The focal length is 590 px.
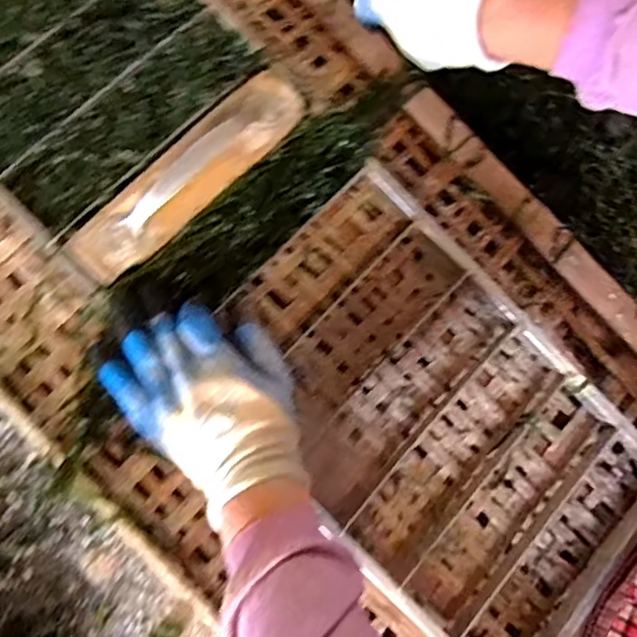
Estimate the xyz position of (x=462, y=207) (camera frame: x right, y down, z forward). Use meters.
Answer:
(0.135, -0.104, 0.546)

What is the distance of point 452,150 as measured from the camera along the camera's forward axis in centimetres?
54.2

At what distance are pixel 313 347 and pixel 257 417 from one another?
0.098 metres

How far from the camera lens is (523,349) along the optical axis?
1.762ft

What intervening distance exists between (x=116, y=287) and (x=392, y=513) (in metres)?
0.287

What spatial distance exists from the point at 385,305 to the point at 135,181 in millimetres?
230

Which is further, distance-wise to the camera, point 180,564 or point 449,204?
point 449,204

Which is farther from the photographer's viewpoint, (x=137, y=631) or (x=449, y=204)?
(x=449, y=204)

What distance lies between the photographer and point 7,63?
465 millimetres

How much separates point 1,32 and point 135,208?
0.184 meters

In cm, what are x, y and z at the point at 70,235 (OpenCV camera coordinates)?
(-19.0, -6.4, 45.2)

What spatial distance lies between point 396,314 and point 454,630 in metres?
0.265

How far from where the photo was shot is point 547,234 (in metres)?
0.548

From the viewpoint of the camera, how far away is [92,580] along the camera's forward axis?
440 millimetres

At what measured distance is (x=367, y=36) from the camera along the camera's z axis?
1.735 ft

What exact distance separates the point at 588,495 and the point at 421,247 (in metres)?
0.268

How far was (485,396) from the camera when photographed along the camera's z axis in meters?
0.525

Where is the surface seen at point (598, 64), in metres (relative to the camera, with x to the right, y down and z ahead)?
(0.163, -0.147, 0.335)

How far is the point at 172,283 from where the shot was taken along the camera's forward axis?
0.469 metres

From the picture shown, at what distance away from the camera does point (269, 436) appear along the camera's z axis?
0.420 meters
